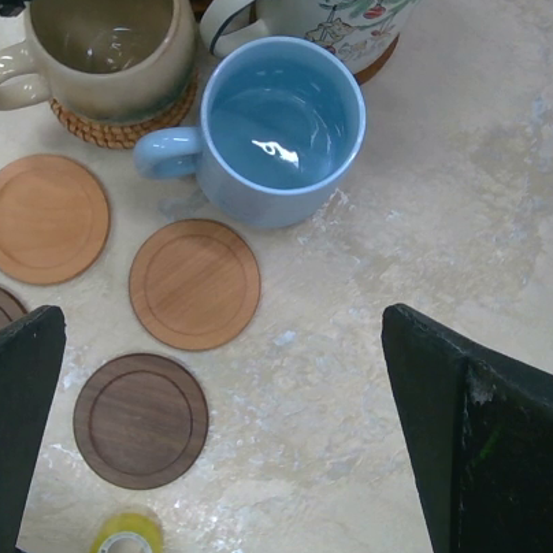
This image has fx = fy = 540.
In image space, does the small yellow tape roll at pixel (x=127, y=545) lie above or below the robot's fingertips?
Below.
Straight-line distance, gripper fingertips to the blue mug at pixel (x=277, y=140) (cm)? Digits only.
25.1
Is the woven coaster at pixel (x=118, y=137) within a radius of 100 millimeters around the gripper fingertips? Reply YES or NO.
NO.
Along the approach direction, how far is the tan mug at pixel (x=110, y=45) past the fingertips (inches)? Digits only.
10.6
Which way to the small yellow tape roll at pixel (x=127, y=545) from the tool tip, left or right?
left
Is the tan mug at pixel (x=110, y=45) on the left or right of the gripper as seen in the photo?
left
